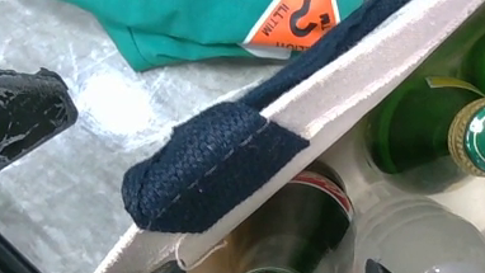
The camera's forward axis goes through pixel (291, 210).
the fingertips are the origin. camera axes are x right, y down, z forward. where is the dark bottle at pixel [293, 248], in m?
[0.006, -0.007, 0.005]
